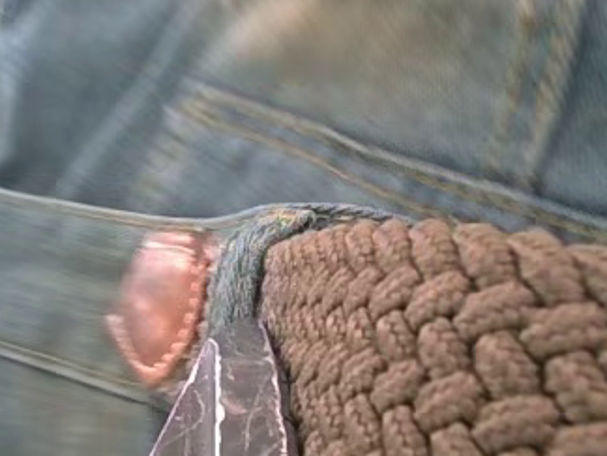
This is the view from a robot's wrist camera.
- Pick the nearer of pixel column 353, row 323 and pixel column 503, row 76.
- Pixel column 353, row 323 is closer.
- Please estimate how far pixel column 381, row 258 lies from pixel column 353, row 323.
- About 0.9 centimetres apart.
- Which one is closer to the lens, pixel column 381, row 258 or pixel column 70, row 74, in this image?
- Looks like pixel column 381, row 258.
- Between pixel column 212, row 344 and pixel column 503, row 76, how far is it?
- Somewhere around 8.8 centimetres.
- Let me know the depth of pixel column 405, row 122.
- Depth: 15.5 centimetres.
